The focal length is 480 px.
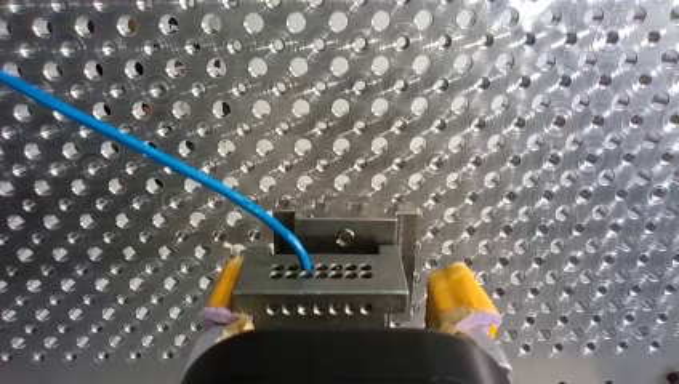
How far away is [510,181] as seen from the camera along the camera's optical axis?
258mm

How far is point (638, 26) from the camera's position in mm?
230

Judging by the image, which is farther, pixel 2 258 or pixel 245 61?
pixel 2 258

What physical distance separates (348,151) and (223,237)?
8.6cm

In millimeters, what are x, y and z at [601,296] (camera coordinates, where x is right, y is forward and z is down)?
(152, 284, 54)

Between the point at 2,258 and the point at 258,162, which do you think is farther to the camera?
the point at 2,258

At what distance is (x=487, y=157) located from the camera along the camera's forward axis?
253 mm

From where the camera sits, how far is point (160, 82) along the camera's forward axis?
9.38 inches

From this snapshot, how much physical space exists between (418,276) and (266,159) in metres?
0.109

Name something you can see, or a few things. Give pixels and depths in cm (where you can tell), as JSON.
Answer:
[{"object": "cable", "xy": [160, 157]}, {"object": "holder", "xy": [345, 232]}, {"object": "table", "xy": [519, 120], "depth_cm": 24.6}, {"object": "connector", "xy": [321, 290]}]

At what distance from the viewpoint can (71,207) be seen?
0.861 feet

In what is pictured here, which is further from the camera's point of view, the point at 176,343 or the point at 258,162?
the point at 176,343

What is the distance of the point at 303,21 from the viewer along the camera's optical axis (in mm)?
228

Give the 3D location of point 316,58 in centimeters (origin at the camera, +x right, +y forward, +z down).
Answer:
(-1.2, 23.4, -7.2)

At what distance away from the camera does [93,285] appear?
28.0 cm

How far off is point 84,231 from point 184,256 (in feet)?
0.184

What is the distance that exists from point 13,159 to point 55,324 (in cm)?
10.2

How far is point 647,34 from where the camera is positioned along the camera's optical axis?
0.231 meters
